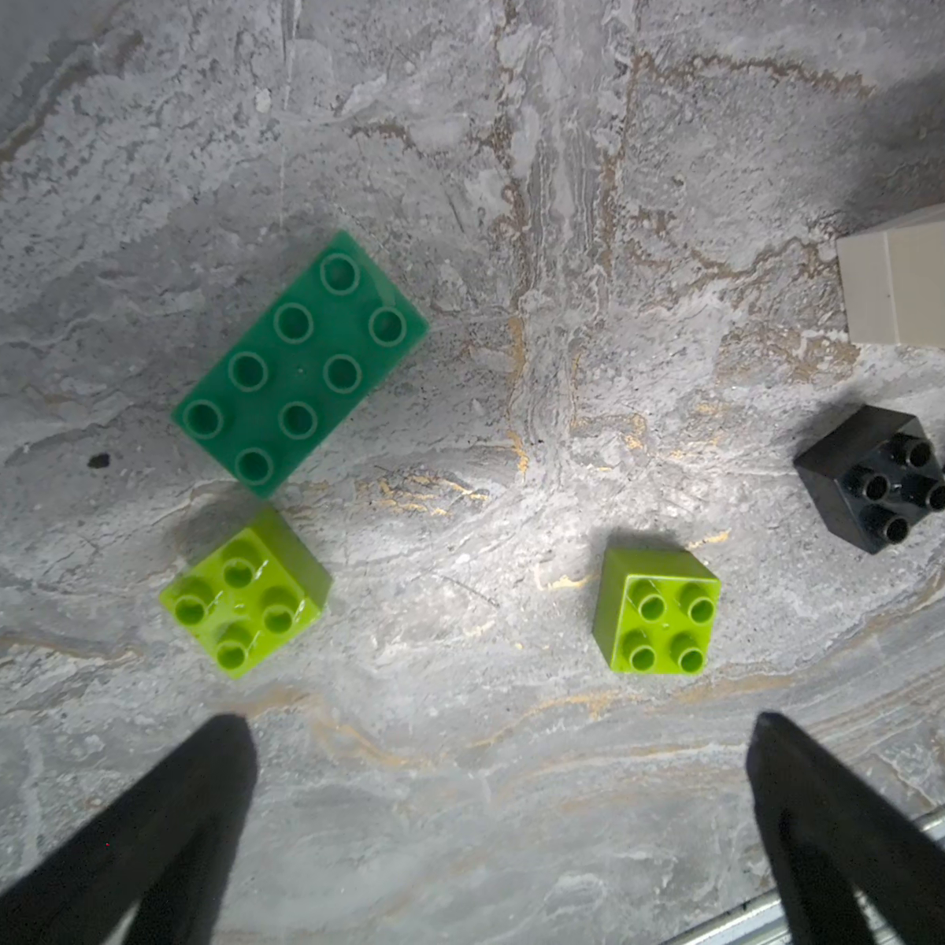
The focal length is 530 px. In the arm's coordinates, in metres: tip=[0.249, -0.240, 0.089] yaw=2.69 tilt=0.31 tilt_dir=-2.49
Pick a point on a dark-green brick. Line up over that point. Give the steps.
Dark-green brick: pixel (300, 364)
Where the gripper would land: (468, 564)
Gap right in the picture ≈ -0.043 m
Gap up in the picture ≈ 0.061 m
Picture right, in the arm's axes = (cos(yaw), sin(yaw)) = (cos(2.69), sin(2.69)) = (-0.900, 0.436)
Picture up, in the arm's axes = (-sin(yaw), cos(yaw)) = (-0.436, -0.900)
Move = gap right × picture right + gap up × picture up = -0.043 × (-0.900, 0.436) + 0.061 × (-0.436, -0.900) = (0.012, -0.074) m
Goal = tip + move = (0.249, -0.240) + (0.012, -0.074) = (0.261, -0.314) m
Distance to move = √(0.012² + (-0.074)²) = 0.075 m
Lined up to begin with (within 0.02 m)? 0.075 ≥ 0.02, so no
